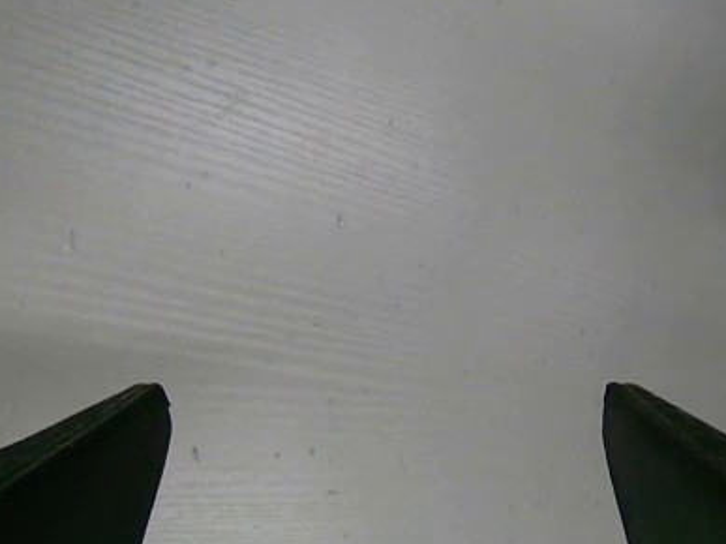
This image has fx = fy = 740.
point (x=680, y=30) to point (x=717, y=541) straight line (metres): 0.301
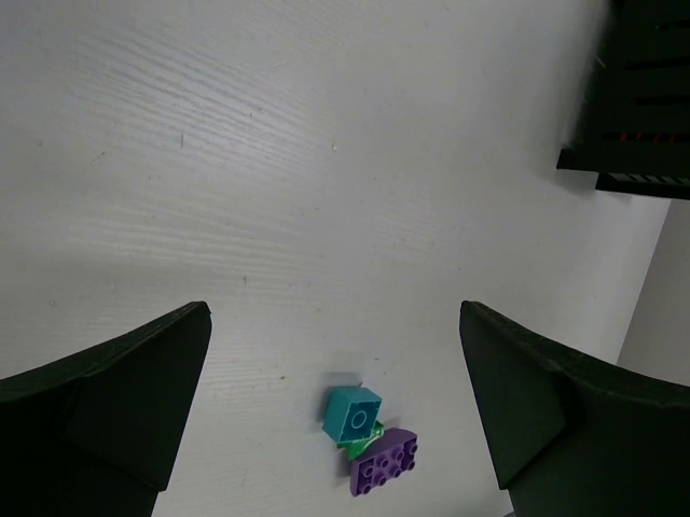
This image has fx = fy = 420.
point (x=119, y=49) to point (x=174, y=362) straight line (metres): 0.138
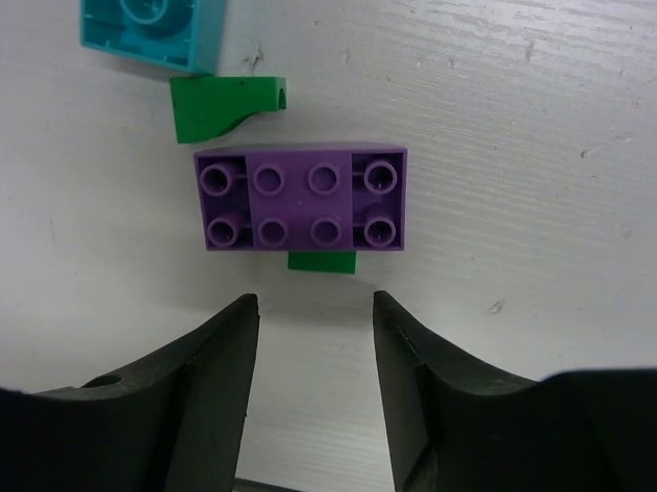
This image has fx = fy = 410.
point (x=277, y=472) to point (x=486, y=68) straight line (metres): 0.190
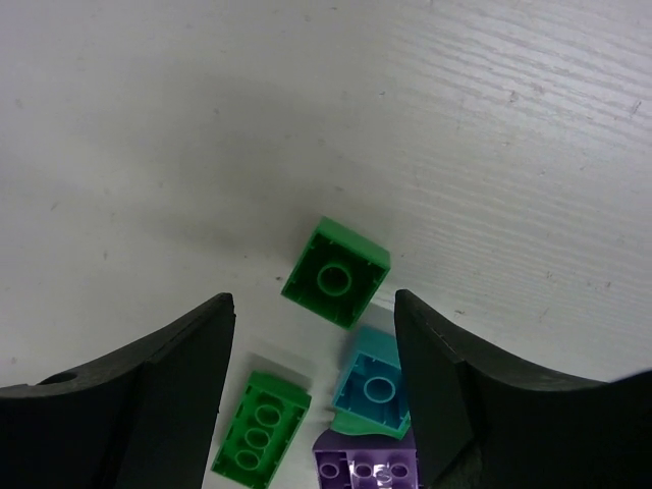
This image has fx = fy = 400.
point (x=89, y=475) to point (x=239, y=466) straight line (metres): 0.166
